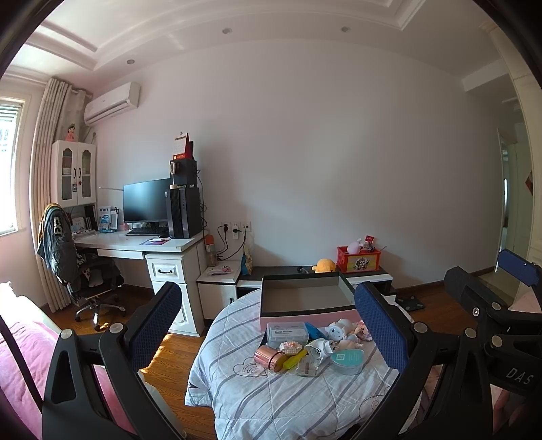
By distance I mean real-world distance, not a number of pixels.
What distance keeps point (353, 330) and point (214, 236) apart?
4.871 ft

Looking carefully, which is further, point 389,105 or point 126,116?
point 126,116

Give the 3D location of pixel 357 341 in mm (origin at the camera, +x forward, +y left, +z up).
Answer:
(392, -209, -274)

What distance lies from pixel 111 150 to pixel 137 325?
2498mm

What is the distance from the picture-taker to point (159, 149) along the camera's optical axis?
1.70 metres

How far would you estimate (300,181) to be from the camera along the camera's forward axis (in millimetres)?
1663

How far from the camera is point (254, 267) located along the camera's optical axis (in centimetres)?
176.1

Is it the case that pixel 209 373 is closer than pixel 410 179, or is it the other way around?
pixel 209 373

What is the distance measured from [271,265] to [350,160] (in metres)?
1.13

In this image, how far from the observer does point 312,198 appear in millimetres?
1675

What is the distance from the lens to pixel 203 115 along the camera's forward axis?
5.354ft

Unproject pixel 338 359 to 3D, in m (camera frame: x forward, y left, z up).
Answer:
(0.331, -0.141, -0.269)

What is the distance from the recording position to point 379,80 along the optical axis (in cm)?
146.4

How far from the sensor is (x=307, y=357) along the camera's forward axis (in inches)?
14.39

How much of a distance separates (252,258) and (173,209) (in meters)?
0.78

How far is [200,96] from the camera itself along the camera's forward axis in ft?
5.27

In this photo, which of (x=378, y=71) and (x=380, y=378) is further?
(x=378, y=71)
